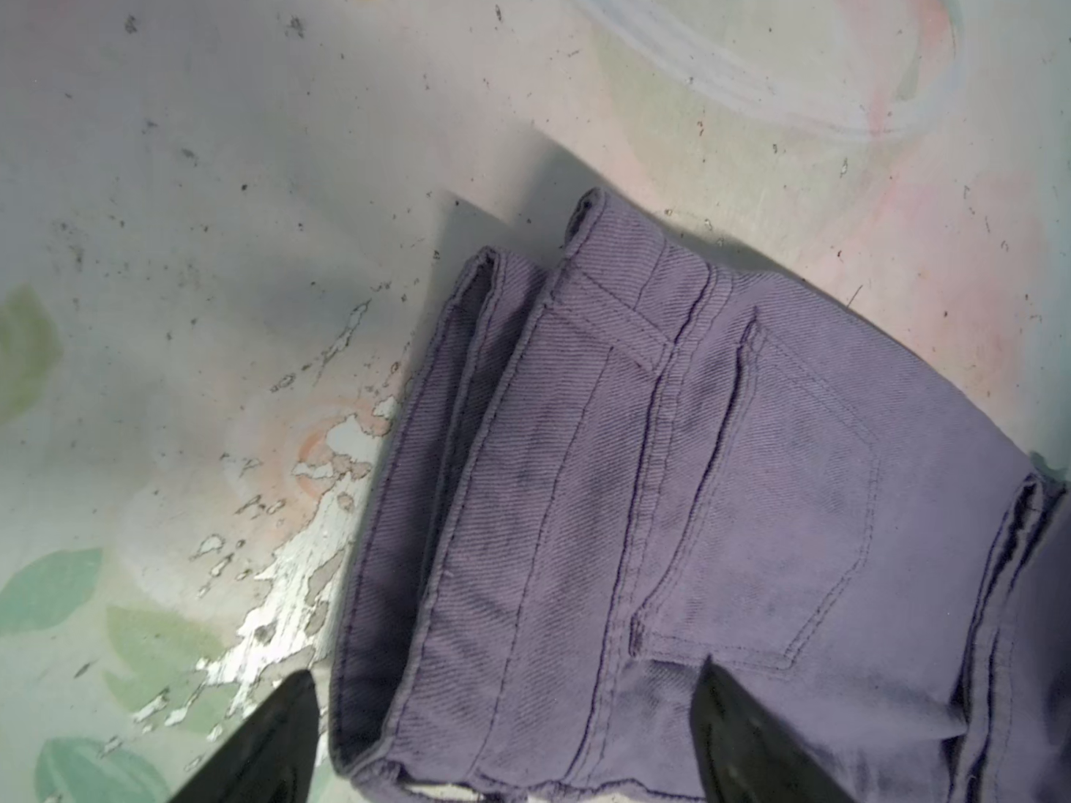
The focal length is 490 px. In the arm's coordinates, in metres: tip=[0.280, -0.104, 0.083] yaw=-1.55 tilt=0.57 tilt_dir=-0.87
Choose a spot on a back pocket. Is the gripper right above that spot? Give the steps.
Back pocket: pixel (772, 548)
Going straight down, the gripper lands at: (428, 547)
Error right in the picture ~ 0.144 m
Error up in the picture ~ -0.028 m
Picture right, in the arm's axes = (cos(yaw), sin(yaw)) = (cos(-1.55), sin(-1.55)) = (0.021, -1.000)
Picture up, in the arm's axes = (-sin(yaw), cos(yaw)) = (1.000, 0.021)
Move = error right * picture right + error up * picture up = 0.144 * (0.021, -1.000) + (-0.028) * (1.000, 0.021) = (-0.025, -0.145) m
Goal = tip + move = (0.280, -0.104) + (-0.025, -0.145) = (0.255, -0.249) m
Distance to move = sqrt((-0.025)**2 + (-0.145)**2) = 0.147 m
Lined up (within 0.02 m)? 0.147 >= 0.02, so no
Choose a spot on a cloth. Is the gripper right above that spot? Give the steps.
Cloth: pixel (679, 471)
Going straight down, the gripper lands at: (428, 547)
Error right in the picture ~ 0.091 m
Error up in the picture ~ 0.010 m
Picture right, in the arm's axes = (cos(yaw), sin(yaw)) = (cos(-1.55), sin(-1.55)) = (0.021, -1.000)
Picture up, in the arm's axes = (-sin(yaw), cos(yaw)) = (1.000, 0.021)
Move = error right * picture right + error up * picture up = 0.091 * (0.021, -1.000) + 0.010 * (1.000, 0.021) = (0.012, -0.091) m
Goal = tip + move = (0.280, -0.104) + (0.012, -0.091) = (0.292, -0.195) m
Distance to move = sqrt(0.012**2 + (-0.091)**2) = 0.092 m
Lined up (within 0.02 m)? 0.092 >= 0.02, so no
